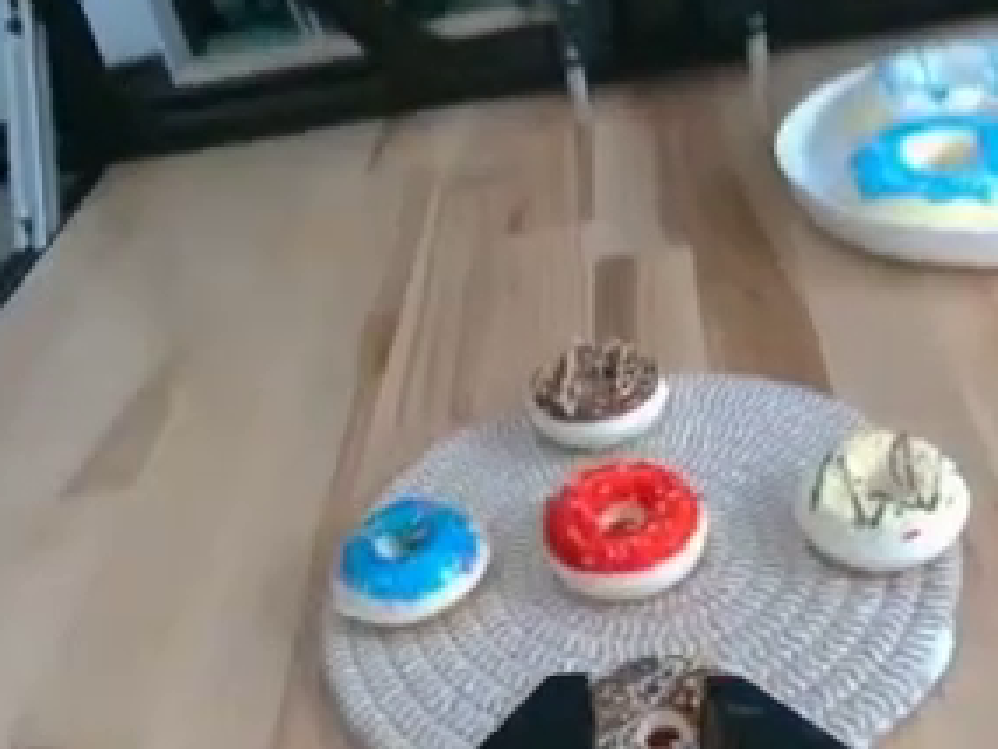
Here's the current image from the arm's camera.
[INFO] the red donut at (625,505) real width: 46mm
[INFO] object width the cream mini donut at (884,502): 46mm
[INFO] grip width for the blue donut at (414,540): 42mm
